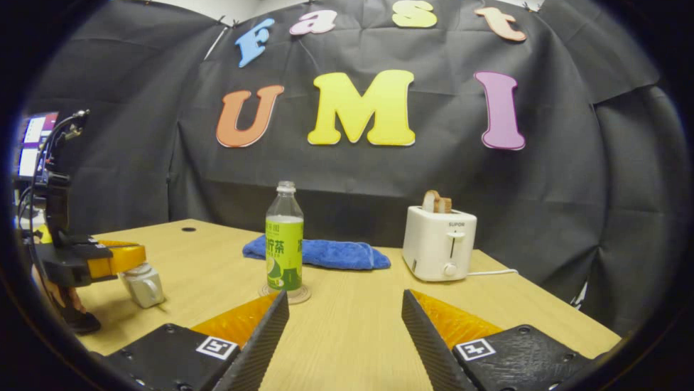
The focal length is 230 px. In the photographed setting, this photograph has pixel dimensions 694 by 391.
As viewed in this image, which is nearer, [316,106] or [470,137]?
[470,137]

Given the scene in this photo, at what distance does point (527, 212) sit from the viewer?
21.36 inches

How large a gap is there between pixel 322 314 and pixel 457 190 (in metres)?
0.53

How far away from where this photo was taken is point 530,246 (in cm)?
53.9

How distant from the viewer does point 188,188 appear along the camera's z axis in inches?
34.97

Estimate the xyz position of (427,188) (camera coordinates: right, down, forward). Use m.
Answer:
(0.235, -0.022, 0.636)

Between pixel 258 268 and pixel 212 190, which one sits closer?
pixel 258 268

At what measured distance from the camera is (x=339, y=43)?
2.420ft

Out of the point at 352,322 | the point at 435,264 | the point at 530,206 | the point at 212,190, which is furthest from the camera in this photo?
the point at 212,190

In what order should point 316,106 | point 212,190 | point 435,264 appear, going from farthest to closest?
point 212,190 > point 316,106 > point 435,264

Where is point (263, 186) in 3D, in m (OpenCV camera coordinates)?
(-0.290, -0.035, 0.756)

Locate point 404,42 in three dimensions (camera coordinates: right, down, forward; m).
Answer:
(0.223, -0.678, 0.674)

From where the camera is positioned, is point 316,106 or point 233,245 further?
point 316,106

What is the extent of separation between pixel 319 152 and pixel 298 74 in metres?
0.40

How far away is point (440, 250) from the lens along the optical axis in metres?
0.41

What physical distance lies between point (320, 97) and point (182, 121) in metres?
0.78

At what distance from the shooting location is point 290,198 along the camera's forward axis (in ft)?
1.16

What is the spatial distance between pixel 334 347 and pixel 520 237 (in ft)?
2.16

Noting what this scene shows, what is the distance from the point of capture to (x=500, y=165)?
56.5cm

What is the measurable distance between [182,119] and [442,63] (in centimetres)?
123.6

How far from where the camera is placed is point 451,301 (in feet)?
1.13

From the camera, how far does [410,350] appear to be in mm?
213

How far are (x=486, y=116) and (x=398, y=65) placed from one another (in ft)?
1.20
